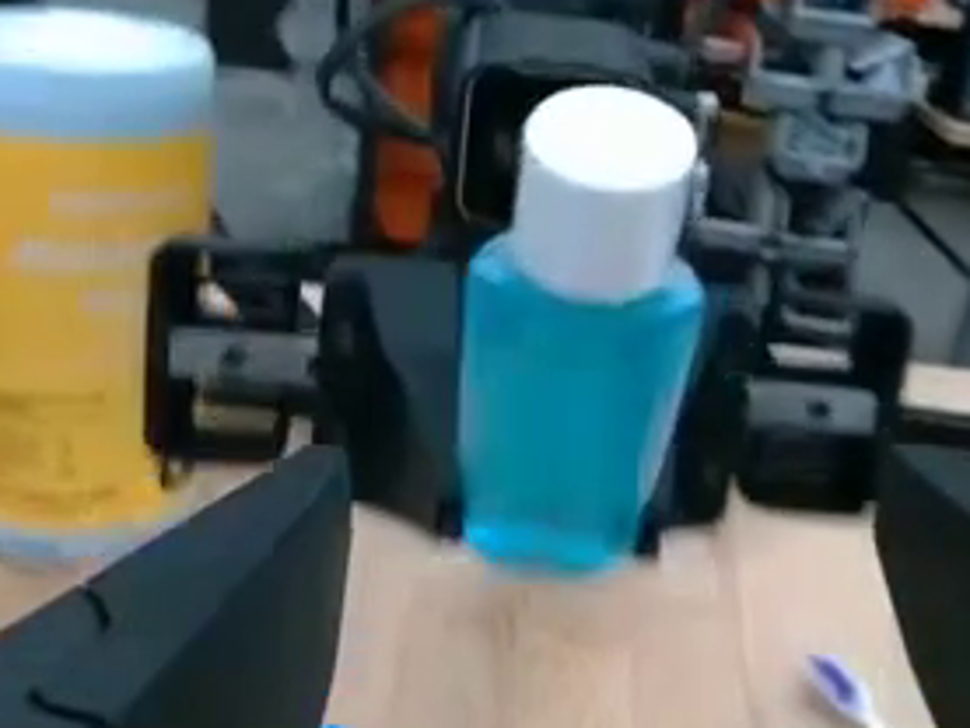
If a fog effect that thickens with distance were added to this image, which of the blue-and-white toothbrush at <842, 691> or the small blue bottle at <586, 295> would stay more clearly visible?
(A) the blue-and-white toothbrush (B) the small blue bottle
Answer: B
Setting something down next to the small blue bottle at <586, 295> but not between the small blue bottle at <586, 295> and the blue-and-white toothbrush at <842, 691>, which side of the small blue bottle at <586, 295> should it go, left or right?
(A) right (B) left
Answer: B
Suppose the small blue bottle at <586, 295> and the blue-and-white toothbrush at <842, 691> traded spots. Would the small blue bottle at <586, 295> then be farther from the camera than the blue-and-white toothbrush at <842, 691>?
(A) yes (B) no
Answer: A
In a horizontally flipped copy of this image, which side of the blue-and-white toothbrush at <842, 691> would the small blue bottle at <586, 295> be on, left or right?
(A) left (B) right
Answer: B
